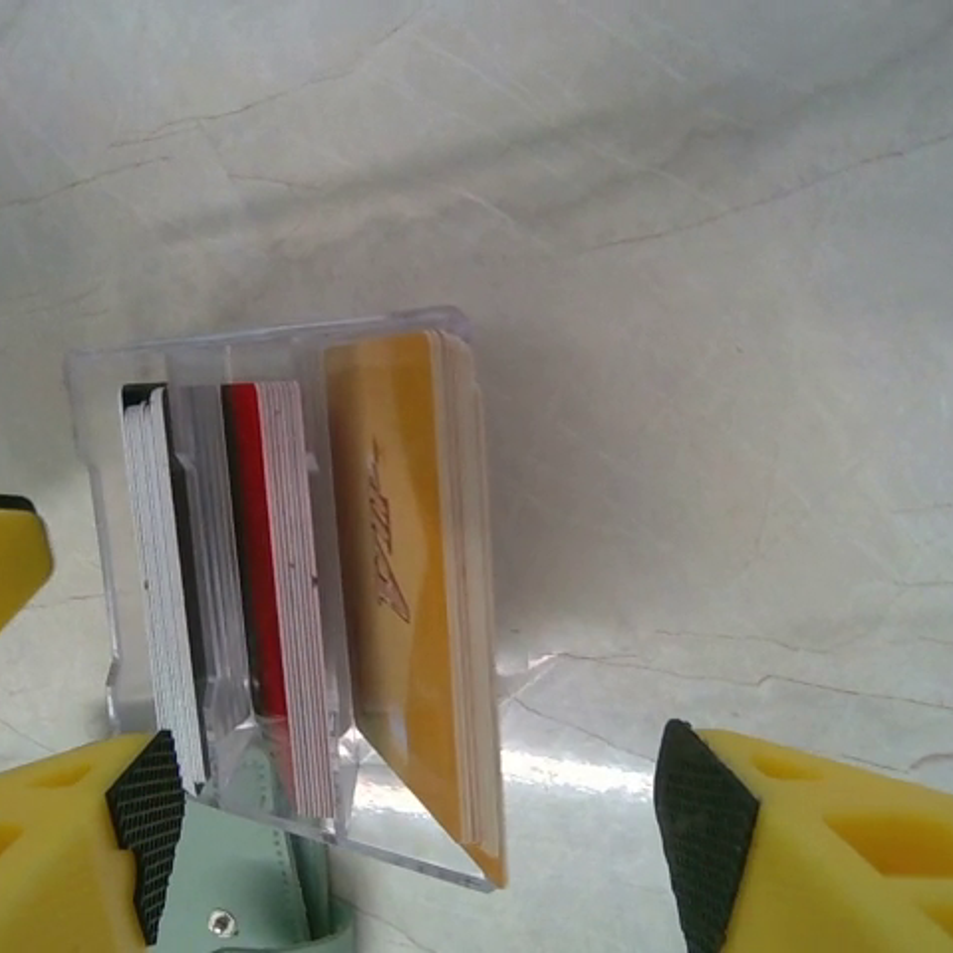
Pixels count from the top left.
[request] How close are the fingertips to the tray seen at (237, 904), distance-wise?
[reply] 16.7 centimeters
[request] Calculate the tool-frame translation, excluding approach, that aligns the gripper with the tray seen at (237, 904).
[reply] 5.1 centimeters to the left, 13.8 centimeters down
